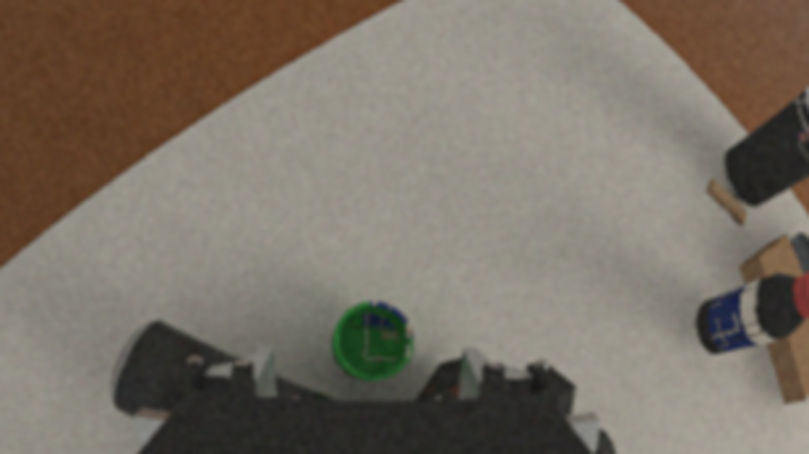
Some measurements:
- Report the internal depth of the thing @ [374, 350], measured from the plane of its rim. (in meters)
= 0.020
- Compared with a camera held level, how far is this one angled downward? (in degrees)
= 65
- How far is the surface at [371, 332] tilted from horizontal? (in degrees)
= 1
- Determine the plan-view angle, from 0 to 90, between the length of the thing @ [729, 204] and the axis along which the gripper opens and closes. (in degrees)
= 36
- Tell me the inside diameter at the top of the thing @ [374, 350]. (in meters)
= 0.037
